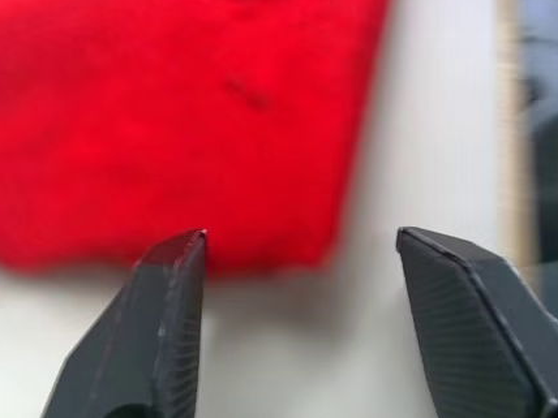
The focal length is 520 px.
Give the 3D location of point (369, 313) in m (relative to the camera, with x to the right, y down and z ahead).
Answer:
(0.018, 0.021, 0.103)

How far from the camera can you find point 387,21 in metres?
0.162

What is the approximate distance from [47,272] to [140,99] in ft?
0.150

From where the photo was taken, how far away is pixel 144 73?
0.411ft

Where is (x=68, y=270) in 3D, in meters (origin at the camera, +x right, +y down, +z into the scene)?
(-0.045, 0.013, 0.106)

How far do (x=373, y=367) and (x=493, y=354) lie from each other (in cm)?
3.5

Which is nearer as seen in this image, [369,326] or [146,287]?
[146,287]

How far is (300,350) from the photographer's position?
100mm

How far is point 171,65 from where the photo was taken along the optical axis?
0.125 meters

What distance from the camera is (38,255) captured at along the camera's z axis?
10.7 cm

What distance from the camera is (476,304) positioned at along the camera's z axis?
0.068 meters

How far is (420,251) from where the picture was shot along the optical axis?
8.6 cm

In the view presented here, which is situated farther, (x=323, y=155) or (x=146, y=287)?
(x=323, y=155)

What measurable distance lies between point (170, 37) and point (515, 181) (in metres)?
0.091

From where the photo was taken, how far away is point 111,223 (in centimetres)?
10.6

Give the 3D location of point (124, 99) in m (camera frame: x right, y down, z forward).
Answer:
(-0.038, -0.027, 0.122)

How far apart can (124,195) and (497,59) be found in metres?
0.110

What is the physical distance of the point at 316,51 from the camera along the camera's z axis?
0.122 metres

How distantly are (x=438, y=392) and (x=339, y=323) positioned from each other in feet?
0.087
